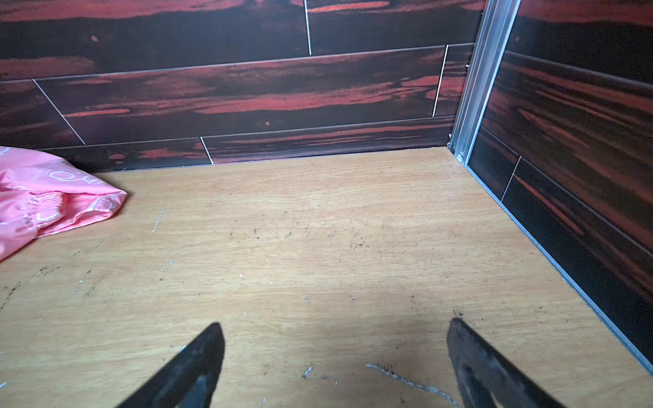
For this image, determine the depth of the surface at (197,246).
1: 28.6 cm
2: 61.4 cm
1: 28.6 cm
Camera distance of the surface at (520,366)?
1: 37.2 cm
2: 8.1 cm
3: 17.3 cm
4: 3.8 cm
3: 17.3 cm
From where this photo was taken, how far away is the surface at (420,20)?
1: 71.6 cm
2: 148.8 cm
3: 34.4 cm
3: 34.4 cm
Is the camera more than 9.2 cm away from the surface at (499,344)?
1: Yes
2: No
1: Yes
